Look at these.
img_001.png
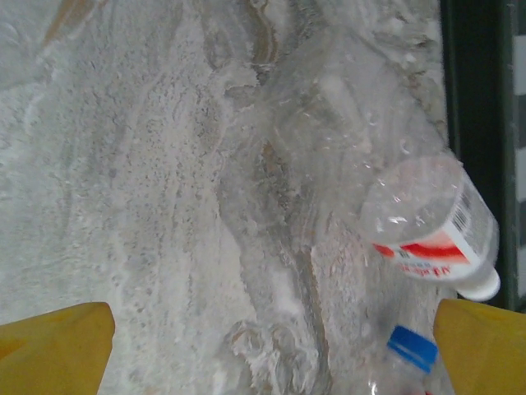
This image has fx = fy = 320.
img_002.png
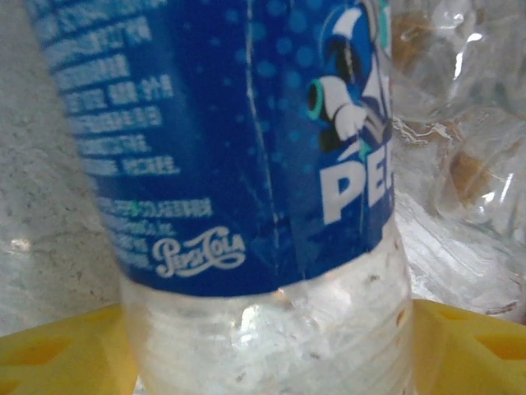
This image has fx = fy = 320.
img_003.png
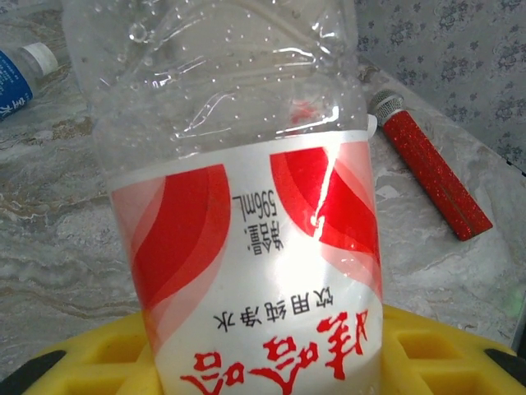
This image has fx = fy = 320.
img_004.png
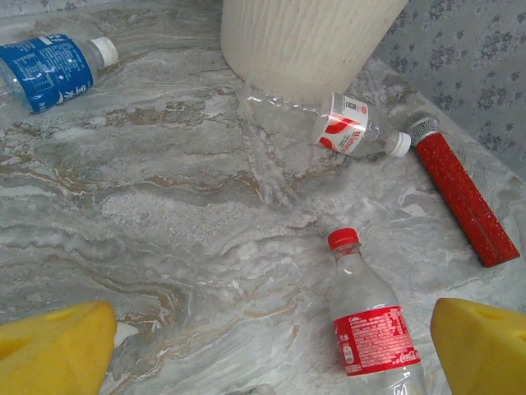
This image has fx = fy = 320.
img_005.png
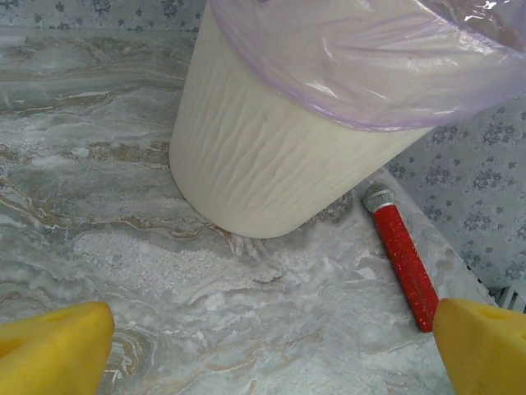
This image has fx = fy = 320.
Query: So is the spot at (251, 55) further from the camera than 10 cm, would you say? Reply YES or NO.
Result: YES.
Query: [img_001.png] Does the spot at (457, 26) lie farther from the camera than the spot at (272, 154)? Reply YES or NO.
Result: YES.
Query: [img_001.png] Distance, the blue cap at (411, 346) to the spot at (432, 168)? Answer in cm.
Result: 12.3 cm.
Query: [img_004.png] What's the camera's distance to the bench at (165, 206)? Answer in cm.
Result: 33.2 cm.
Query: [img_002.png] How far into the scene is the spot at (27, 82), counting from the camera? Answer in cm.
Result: 7.6 cm.
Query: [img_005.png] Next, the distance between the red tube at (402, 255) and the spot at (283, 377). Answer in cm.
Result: 25.2 cm.
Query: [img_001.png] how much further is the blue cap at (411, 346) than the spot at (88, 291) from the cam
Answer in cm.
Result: 6.0 cm.
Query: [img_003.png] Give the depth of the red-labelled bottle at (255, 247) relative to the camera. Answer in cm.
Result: 5.5 cm.
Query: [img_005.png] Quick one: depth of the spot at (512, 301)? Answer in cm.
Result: 60.1 cm.
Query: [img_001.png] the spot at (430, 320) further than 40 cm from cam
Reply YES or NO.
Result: NO.
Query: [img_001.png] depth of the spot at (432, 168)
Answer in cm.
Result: 16.5 cm.
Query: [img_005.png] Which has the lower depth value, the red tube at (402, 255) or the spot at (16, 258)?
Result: The spot at (16, 258).
